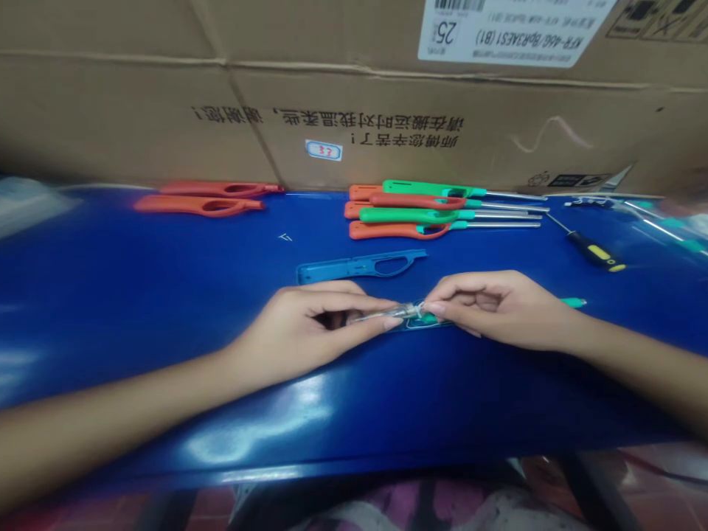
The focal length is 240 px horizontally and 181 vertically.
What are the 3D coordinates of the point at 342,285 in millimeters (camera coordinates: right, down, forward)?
(-9, 22, 204)

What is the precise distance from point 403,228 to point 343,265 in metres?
0.100

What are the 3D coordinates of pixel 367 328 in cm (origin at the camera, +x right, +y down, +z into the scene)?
(1.1, 6.4, 18.3)

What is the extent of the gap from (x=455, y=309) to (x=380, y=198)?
0.658 ft

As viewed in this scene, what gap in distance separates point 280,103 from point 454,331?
345 mm

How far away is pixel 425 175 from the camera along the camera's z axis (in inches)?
12.85

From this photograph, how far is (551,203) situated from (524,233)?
0.115 metres

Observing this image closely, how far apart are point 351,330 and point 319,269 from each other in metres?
0.117

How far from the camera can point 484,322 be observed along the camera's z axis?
16.6 cm

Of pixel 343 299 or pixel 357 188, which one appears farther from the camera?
pixel 357 188

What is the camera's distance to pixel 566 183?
33.4 cm

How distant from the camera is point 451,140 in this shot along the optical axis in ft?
0.901

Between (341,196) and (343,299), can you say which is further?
(341,196)

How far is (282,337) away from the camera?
6.67 inches

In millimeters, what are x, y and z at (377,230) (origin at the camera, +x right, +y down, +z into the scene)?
(30, -59, 297)

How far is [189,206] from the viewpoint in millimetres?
334

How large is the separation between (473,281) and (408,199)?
0.178m

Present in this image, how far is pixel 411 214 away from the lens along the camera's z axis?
286 mm

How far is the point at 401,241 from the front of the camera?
0.983 ft

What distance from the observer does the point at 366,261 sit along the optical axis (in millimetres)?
277
